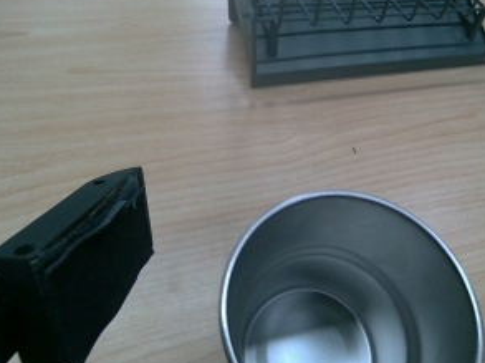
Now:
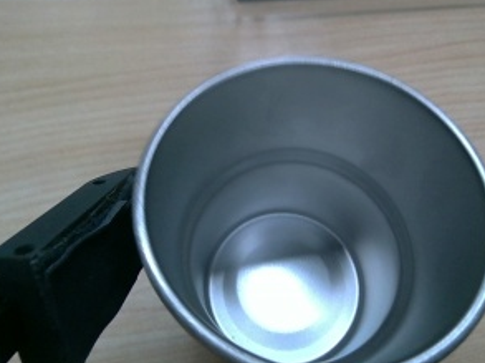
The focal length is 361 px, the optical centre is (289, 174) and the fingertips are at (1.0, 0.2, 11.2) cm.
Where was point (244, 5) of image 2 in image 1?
[256, 91]
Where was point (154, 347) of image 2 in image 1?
out of view
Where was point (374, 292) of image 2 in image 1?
[386, 361]
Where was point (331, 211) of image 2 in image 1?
[344, 287]
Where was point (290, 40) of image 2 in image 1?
[299, 124]
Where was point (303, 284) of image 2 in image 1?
[323, 353]
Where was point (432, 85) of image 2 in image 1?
[424, 161]
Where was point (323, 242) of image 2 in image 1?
[338, 315]
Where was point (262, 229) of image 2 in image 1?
[287, 304]
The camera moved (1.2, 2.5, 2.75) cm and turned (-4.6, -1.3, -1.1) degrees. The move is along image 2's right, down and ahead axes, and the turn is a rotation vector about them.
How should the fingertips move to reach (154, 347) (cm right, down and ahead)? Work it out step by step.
In image 1: out of view, so can't triangulate
Depth ≈ 13.3 cm
Right of the camera = (x - centre x) · depth / focal length = (154 - 289) · 13.3 / 361 = -5.0 cm
Down from the camera = (y - centre y) · depth / focal length = (347 - 174) · 13.3 / 361 = 6.4 cm
From the fingertips = (right, down, depth) - fingertips = (-5.0, 6.4, 13.3) - (1.0, 0.2, 11.2) = (-6.0, 6.2, 2.1) cm
If I closed now, would that point be between the fingertips? no
